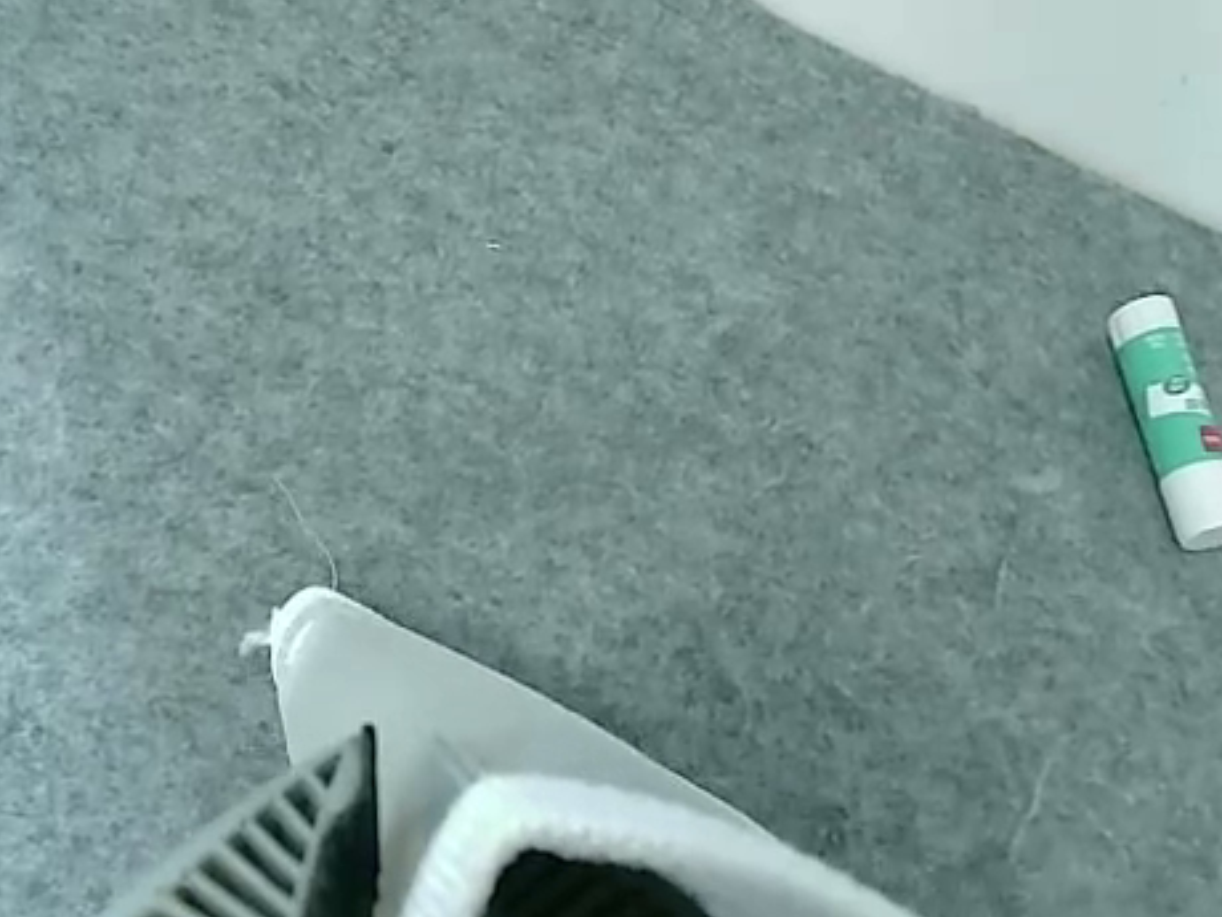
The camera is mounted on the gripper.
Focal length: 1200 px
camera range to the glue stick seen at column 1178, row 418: 15.8 inches
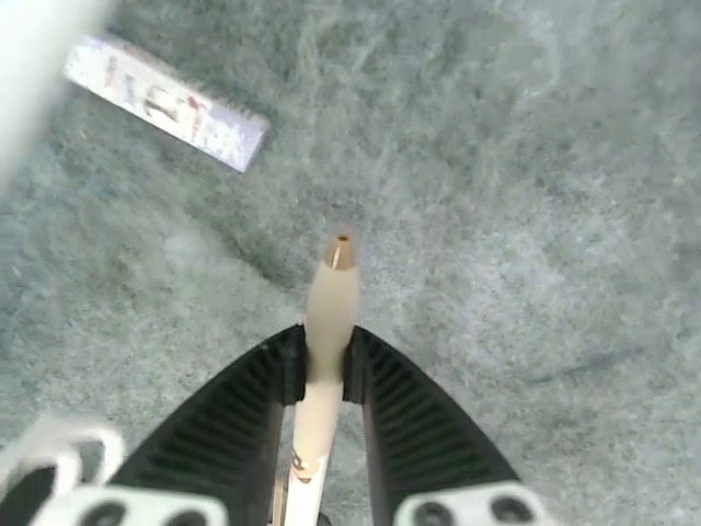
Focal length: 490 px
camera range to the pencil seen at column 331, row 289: 4.6 inches
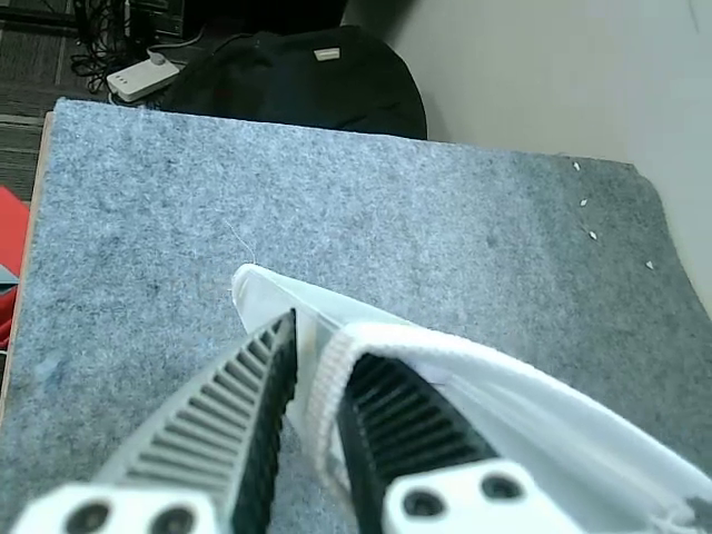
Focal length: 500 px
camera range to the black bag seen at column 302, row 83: 35.0 inches
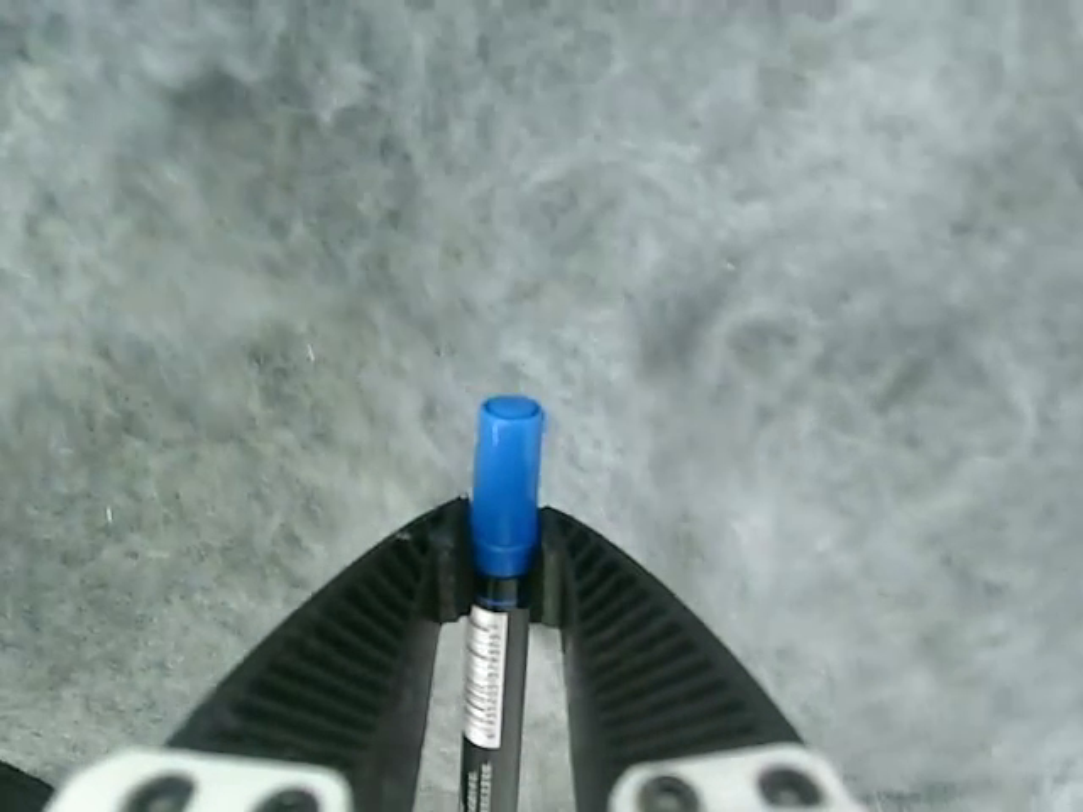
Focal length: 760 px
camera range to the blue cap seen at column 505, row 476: 4.9 inches
